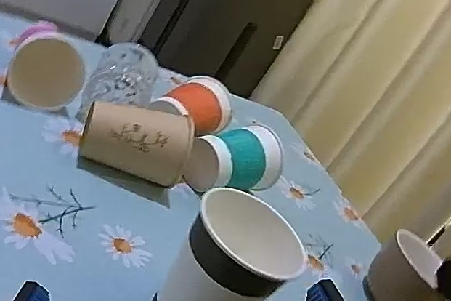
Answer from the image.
The beige mug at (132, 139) sits, compared with the black-banded paper cup at (233, 283), to the left in the photo.
The vertical direction in the picture that takes the orange cup at (205, 99) to the black-banded paper cup at (233, 283) is down.
Against the black-banded paper cup at (233, 283), in depth from the camera, the beige mug is farther.
In camera directions, the beige mug at (132, 139) must be moved to the orange cup at (205, 99) by 2.7 inches to the right, 2.1 inches up and 4.6 inches forward.
